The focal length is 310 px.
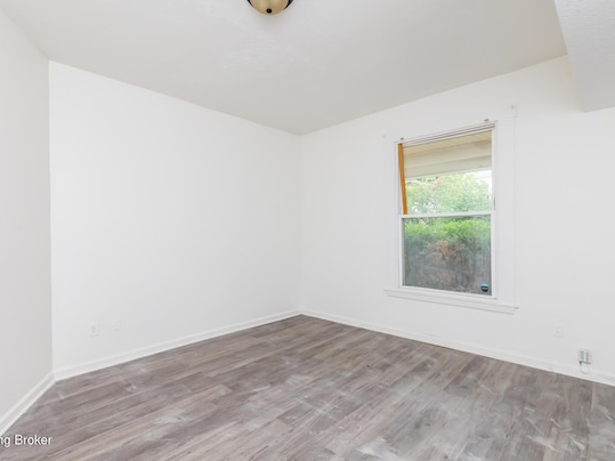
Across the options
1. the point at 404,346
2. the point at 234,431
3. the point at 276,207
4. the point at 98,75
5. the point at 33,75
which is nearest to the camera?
the point at 234,431

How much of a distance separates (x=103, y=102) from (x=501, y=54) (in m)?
3.73

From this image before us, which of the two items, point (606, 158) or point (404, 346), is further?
point (404, 346)

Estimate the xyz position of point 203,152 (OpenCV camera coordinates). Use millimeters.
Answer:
(-1297, -970, 3829)

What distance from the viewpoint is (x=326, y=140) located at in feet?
15.7

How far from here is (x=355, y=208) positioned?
175 inches

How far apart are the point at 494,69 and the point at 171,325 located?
14.1 ft

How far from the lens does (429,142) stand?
385 centimetres

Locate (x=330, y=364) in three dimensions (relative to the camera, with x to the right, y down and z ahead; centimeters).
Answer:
(22, 134, 314)

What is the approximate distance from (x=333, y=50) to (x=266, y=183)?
2259mm

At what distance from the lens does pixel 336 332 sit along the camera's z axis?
4137mm

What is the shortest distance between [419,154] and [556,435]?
9.64 ft

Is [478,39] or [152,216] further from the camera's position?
[152,216]

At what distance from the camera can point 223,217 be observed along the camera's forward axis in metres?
4.04

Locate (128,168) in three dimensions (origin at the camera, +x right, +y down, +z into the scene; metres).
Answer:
(-1.86, -0.64, 3.16)

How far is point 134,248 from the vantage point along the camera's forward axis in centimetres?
321

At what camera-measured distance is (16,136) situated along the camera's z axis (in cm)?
220

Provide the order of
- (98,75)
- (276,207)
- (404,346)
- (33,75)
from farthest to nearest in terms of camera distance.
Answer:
(276,207)
(404,346)
(98,75)
(33,75)

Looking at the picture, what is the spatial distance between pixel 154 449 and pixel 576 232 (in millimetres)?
3707

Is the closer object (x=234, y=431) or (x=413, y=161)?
(x=234, y=431)

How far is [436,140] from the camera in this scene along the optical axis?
3.80 meters

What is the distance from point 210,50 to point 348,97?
1666 mm

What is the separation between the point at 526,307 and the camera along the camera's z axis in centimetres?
313
